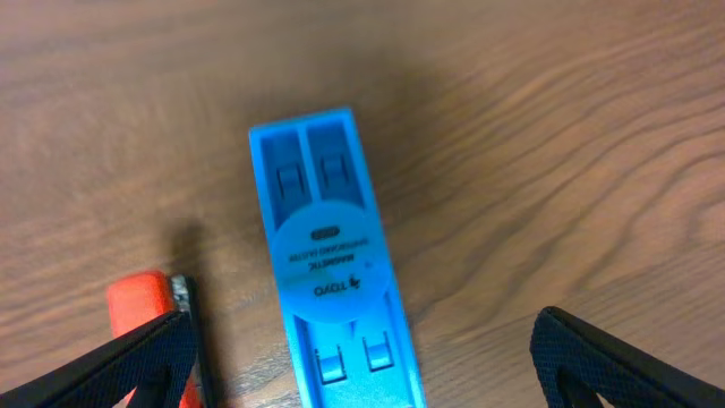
Q: Distance of the blue whiteboard duster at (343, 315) from the lens?
A: Somewhere near 6.2 inches.
Q: Give the horizontal offset in the image from the fingertips to the blue whiteboard duster.
A: My estimate is 0.3 inches left.
